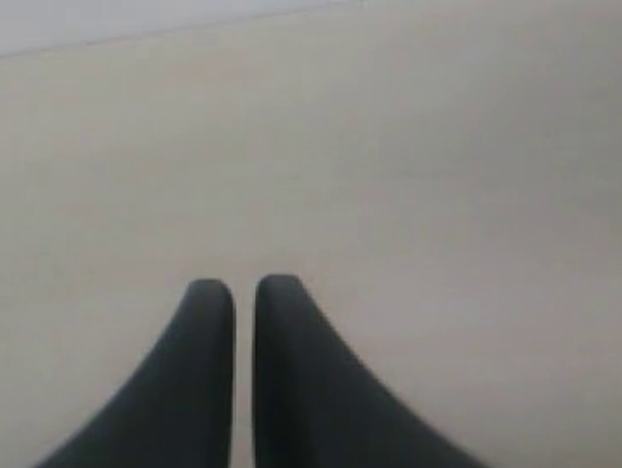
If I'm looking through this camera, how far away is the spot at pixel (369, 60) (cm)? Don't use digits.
fifty-nine centimetres

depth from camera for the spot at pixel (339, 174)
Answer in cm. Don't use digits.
forty-eight centimetres

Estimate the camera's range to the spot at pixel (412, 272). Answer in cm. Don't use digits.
forty-one centimetres

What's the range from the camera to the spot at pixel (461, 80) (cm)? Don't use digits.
fifty-five centimetres

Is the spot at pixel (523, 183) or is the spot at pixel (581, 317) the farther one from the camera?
the spot at pixel (523, 183)

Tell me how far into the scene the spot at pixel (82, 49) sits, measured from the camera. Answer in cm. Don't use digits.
sixty-seven centimetres

